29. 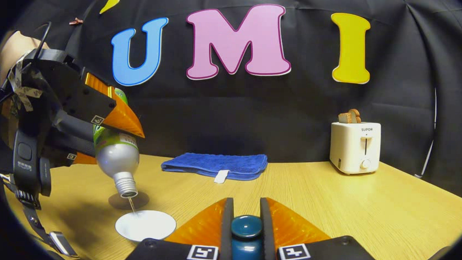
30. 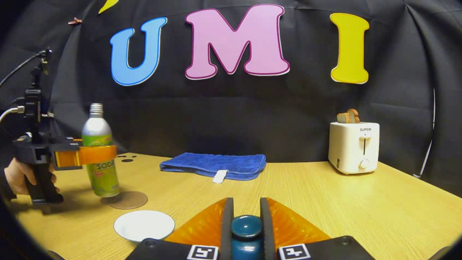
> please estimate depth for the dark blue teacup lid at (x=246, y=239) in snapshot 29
Estimated at 9.0 cm.
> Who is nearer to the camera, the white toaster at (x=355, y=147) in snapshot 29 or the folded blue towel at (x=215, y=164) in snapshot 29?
The white toaster, it seems.
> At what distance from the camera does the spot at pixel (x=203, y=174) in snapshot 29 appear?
58.1 cm from the camera.
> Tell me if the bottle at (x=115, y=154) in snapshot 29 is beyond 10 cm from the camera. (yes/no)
Yes.
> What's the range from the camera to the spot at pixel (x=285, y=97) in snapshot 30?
Somewhere near 61.0 cm.
